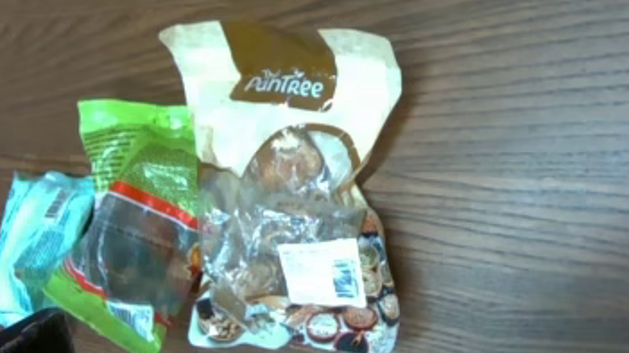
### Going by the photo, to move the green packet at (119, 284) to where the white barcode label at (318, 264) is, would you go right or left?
Right.

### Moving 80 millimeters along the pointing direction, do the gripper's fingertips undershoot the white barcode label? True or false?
True.

